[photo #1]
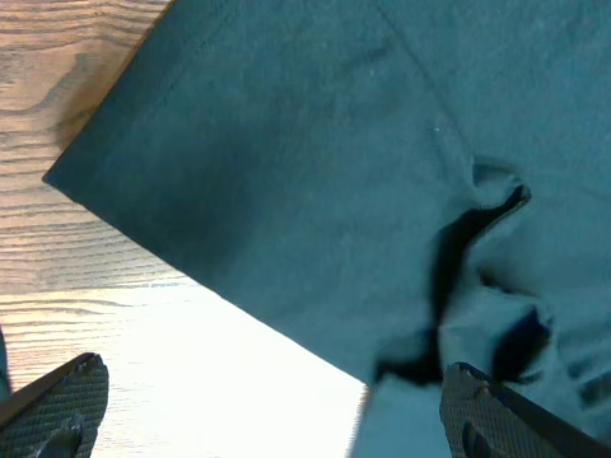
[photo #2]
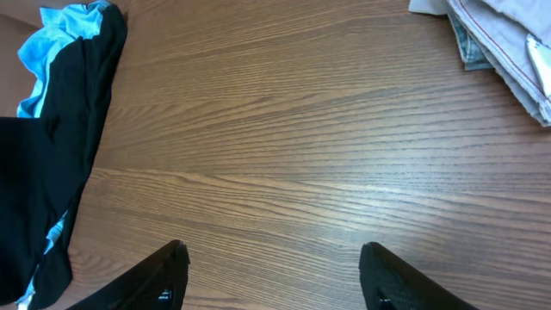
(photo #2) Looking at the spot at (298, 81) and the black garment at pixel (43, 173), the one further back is the black garment at pixel (43, 173).
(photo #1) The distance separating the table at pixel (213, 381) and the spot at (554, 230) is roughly 237 mm.
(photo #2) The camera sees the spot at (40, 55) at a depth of 712 mm.
